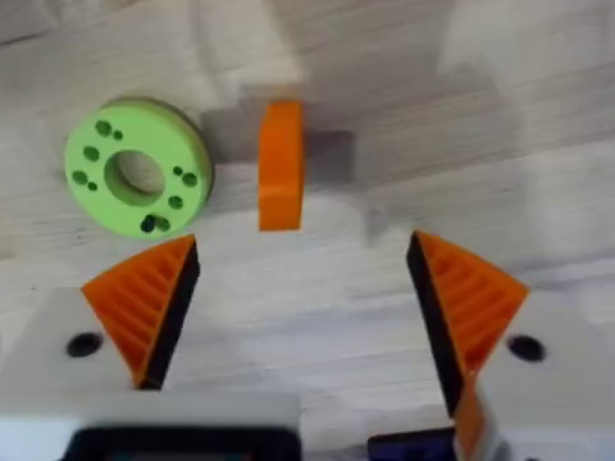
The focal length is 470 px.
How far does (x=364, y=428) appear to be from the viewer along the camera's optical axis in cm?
42.3

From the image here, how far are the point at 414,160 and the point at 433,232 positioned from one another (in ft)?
0.18

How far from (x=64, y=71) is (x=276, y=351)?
0.25m

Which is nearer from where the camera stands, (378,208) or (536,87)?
(536,87)

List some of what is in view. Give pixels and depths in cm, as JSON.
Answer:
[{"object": "green disc", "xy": [137, 169], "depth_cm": 30.4}]

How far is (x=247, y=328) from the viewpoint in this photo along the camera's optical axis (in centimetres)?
36.9

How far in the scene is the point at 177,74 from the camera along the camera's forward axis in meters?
0.28

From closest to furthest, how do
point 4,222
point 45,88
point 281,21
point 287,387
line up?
point 281,21 < point 45,88 < point 4,222 < point 287,387

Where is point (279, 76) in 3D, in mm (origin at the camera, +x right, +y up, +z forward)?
(-16, 91, 275)

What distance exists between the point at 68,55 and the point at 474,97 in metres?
0.24

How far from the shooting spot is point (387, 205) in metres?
0.31

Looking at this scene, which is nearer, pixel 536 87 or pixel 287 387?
pixel 536 87

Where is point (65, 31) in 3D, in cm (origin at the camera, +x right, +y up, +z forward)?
(-14.1, 11.6, 26.6)

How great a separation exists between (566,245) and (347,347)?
174 mm

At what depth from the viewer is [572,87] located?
274mm

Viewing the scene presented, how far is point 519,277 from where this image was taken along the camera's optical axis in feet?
1.11

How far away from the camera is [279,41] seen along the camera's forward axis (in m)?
0.27

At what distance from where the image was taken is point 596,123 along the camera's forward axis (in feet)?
0.93
